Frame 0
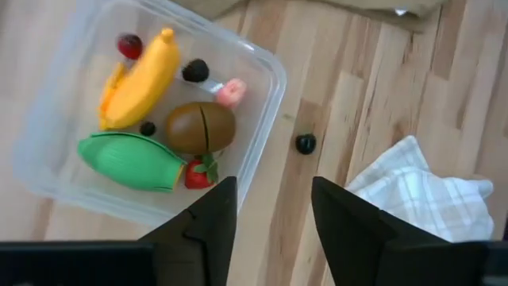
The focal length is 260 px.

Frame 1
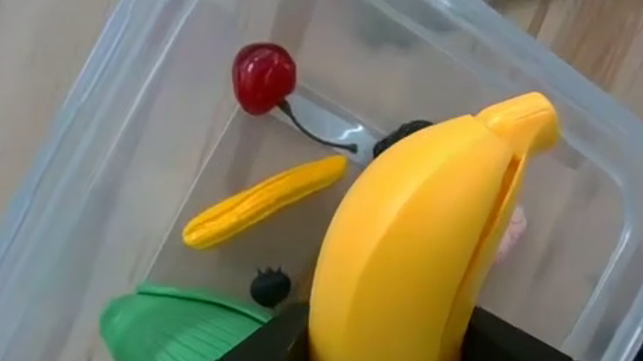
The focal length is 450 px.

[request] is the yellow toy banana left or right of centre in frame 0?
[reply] left
